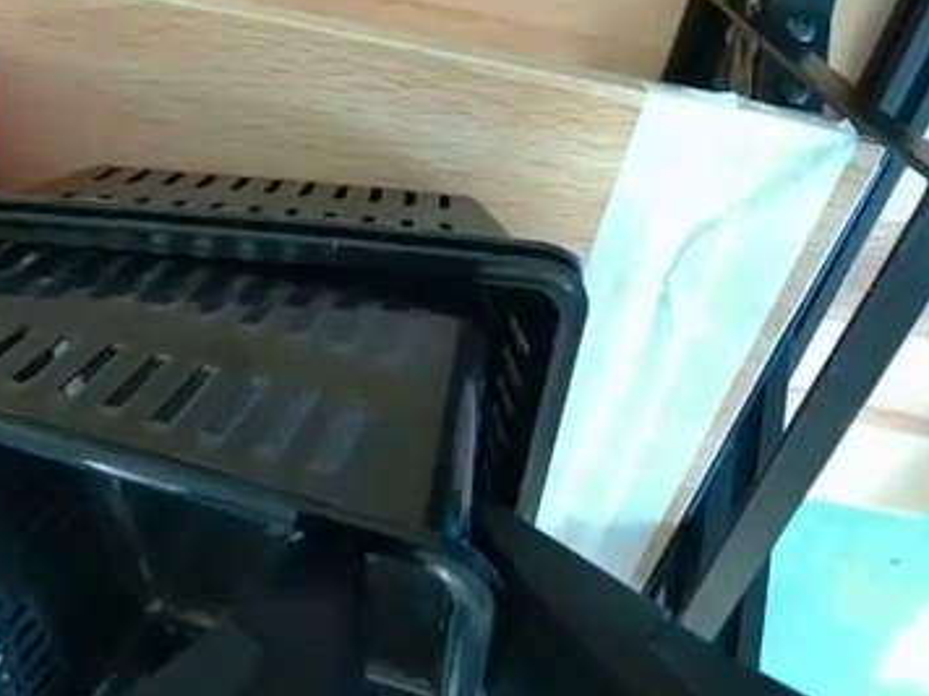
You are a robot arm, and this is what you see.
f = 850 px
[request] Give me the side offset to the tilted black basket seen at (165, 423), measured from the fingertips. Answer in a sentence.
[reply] The left/right gap between the gripper fingers and the tilted black basket seen at (165, 423) measures 1.3 in to the left.
